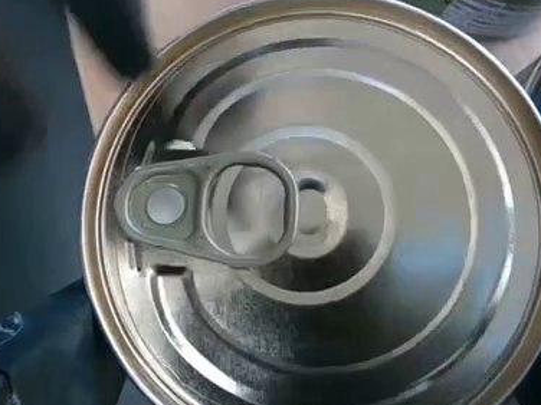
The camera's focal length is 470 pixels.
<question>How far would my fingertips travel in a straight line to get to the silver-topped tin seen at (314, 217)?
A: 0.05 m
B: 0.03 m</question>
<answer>B</answer>
